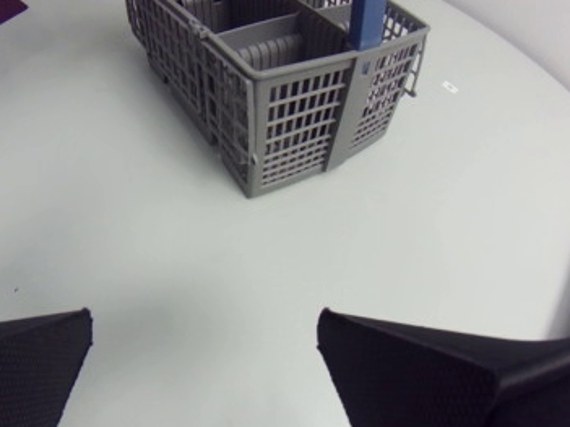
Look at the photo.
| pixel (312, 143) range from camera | 252 mm |
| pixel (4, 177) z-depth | 261 mm |
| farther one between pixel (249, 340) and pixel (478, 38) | pixel (478, 38) |
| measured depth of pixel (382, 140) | 322 mm |
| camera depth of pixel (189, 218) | 260 mm |
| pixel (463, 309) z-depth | 246 mm |
